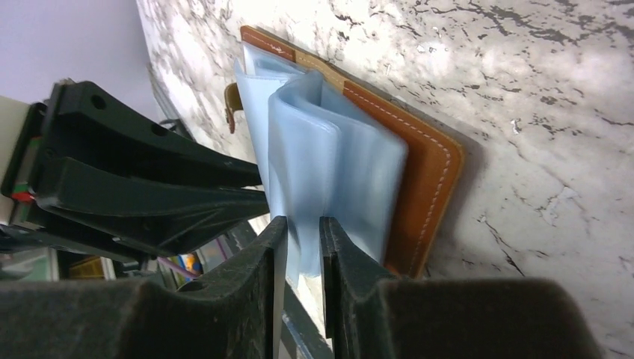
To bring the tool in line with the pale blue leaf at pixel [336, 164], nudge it right.
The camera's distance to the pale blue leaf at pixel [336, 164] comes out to 12.7 cm.
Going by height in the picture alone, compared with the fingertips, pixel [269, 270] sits lower.
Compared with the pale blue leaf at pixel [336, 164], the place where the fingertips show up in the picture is lower.
